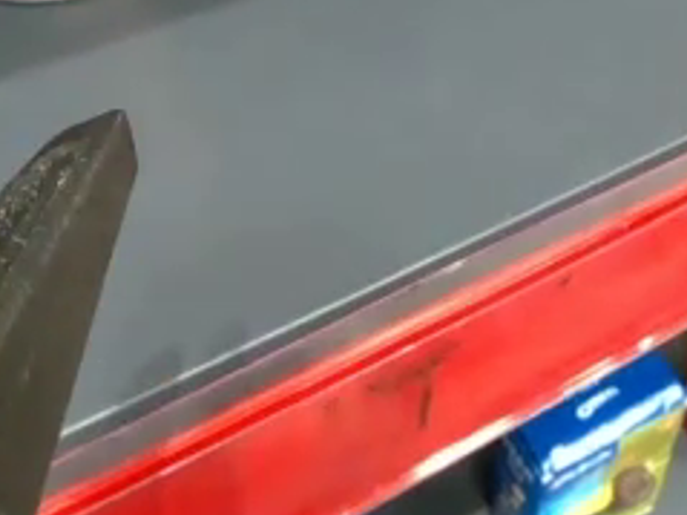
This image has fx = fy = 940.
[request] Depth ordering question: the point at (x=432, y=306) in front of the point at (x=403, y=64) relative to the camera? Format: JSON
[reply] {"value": true}
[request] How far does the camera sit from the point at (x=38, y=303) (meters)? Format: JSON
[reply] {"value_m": 0.10}
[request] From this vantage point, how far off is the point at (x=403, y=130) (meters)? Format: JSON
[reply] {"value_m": 0.25}
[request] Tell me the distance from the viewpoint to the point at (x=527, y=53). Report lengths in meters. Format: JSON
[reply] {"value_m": 0.27}
